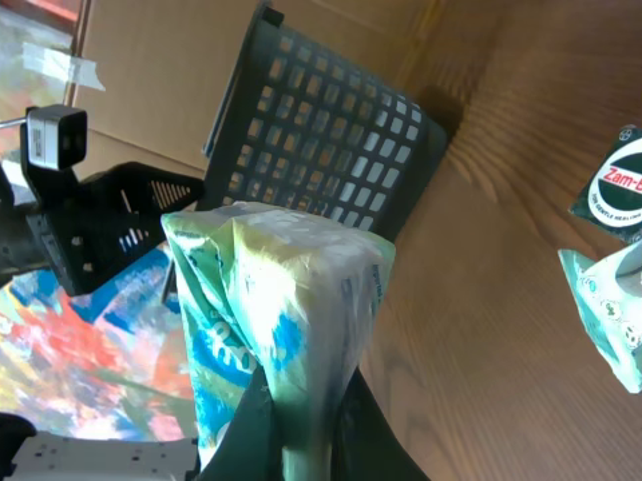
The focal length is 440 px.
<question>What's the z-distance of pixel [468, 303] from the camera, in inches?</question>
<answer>~16.1 inches</answer>
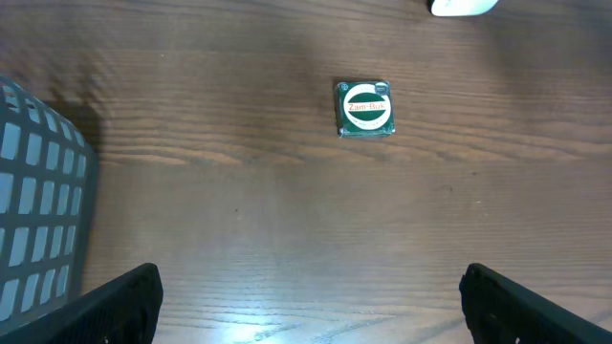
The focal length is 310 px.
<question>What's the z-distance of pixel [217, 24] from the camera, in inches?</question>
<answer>~15.3 inches</answer>
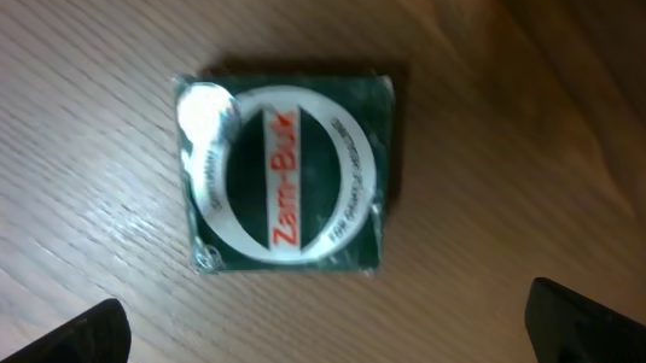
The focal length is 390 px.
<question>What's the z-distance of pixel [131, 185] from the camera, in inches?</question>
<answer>~5.5 inches</answer>
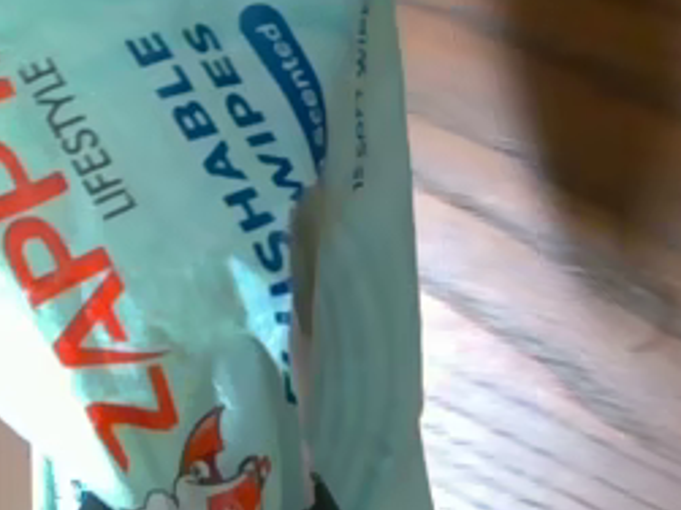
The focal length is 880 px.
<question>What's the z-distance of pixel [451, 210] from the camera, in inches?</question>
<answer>~6.6 inches</answer>
